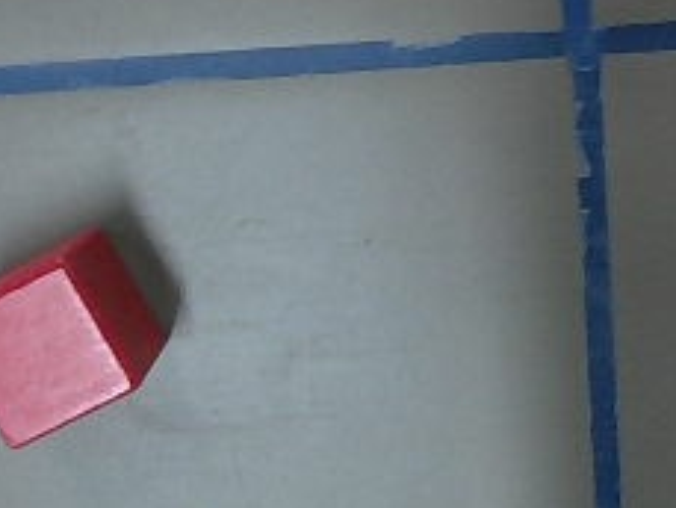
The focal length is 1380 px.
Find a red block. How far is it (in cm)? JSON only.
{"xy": [63, 335], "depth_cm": 43.3}
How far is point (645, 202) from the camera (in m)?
0.469
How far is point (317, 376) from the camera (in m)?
0.488
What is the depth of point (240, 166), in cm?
47.0
